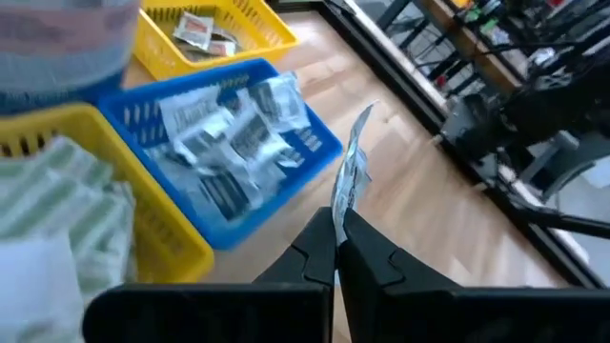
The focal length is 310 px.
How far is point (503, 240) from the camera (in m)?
0.47
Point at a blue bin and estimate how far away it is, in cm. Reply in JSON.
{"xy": [285, 181], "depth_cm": 23.7}
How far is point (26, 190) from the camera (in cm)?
14.2
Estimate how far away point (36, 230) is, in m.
0.13
